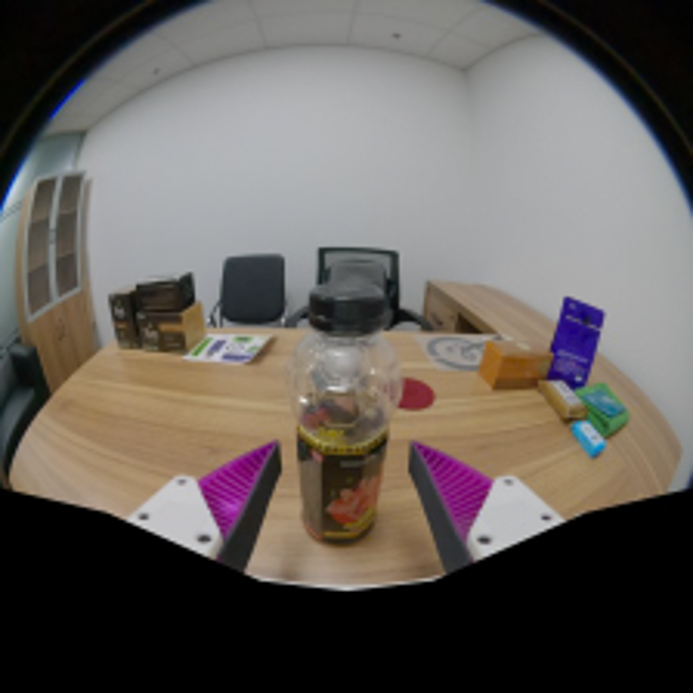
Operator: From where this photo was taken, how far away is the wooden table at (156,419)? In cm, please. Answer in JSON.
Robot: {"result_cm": 32.7}
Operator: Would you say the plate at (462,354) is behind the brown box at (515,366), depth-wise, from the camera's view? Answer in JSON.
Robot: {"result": true}
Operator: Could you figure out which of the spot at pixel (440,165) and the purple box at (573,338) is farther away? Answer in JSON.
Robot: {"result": "spot at pixel (440,165)"}
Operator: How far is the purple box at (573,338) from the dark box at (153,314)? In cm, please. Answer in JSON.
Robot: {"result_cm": 93.3}
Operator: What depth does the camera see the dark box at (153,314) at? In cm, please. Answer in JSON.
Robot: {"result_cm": 47.9}
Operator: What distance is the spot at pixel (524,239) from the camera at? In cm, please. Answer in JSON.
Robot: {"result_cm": 112.3}
